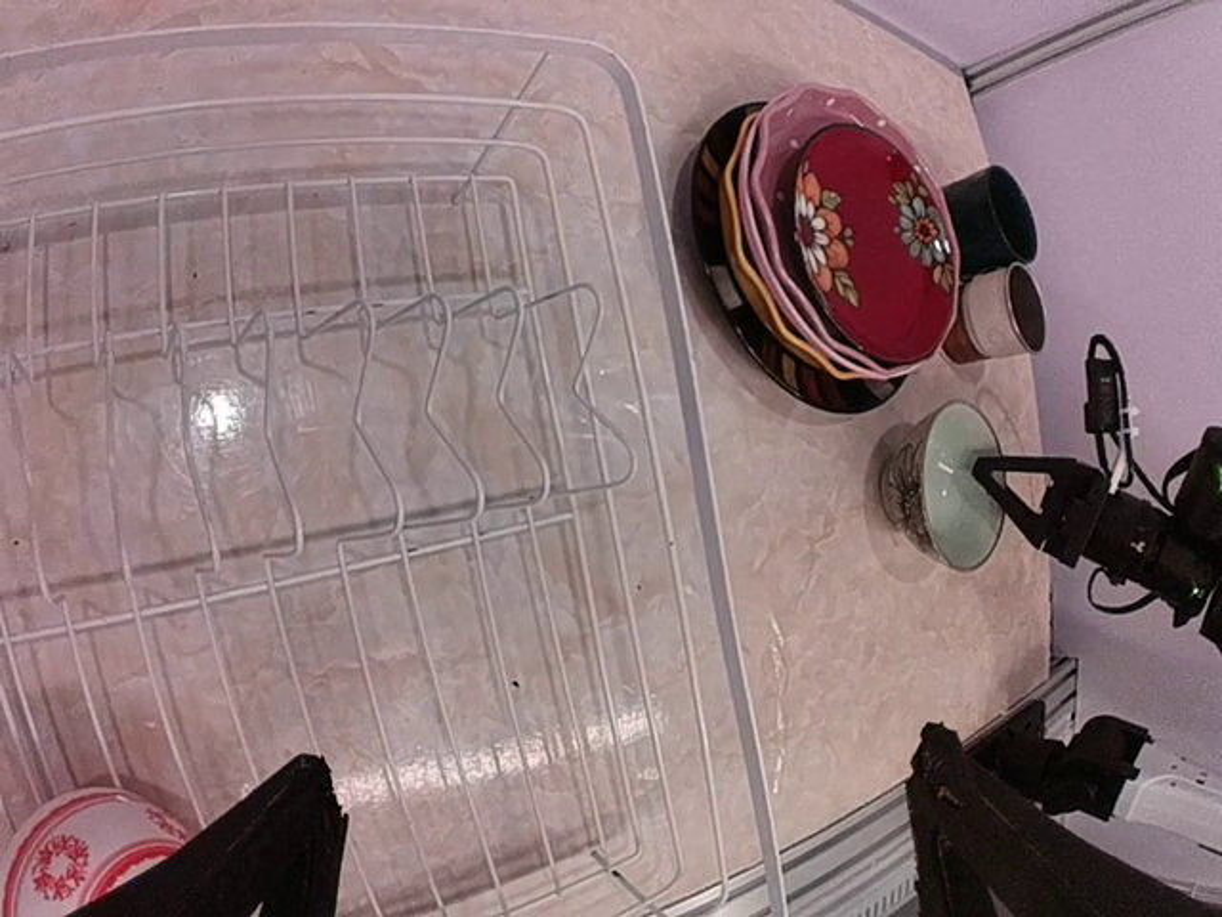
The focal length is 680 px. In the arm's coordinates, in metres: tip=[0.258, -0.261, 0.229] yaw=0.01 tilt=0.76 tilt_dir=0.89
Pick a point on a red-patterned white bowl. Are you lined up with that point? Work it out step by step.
Red-patterned white bowl: pixel (90, 839)
Where the gripper would land if lowered straight down: (363, 622)
Offset right in the image ≈ -0.120 m
Offset up in the image ≈ -0.068 m
Image right, in the arm's axes = (cos(yaw), sin(yaw)) = (cos(0.01), sin(0.01)) = (1.000, 0.010)
Image up, in the arm's axes = (-sin(yaw), cos(yaw)) = (-0.010, 1.000)
Move = offset right * image right + offset up * image up = -0.120 * (1.000, 0.010) + (-0.068) * (-0.010, 1.000) = (-0.119, -0.069) m
Target = tip + move = (0.258, -0.261) + (-0.119, -0.069) = (0.139, -0.330) m
Distance to move = sqrt((-0.119)^2 + (-0.069)^2) = 0.138 m
Lined up (within 0.02 m)? 0.138 >= 0.02, so no
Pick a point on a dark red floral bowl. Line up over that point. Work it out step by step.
Dark red floral bowl: pixel (871, 230)
Where the gripper would land if lowered straight down: (363, 622)
Offset right in the image ≈ 0.290 m
Offset up in the image ≈ 0.226 m
Image right, in the arm's axes = (cos(yaw), sin(yaw)) = (cos(0.01), sin(0.01)) = (1.000, 0.010)
Image up, in the arm's axes = (-sin(yaw), cos(yaw)) = (-0.010, 1.000)
Move = offset right * image right + offset up * image up = 0.290 * (1.000, 0.010) + 0.226 * (-0.010, 1.000) = (0.288, 0.229) m
Target = tip + move = (0.258, -0.261) + (0.288, 0.229) = (0.546, -0.032) m
Distance to move = sqrt(0.288^2 + 0.229^2) = 0.368 m
Lined up before the move (within 0.02 m)? 0.368 >= 0.02, so no
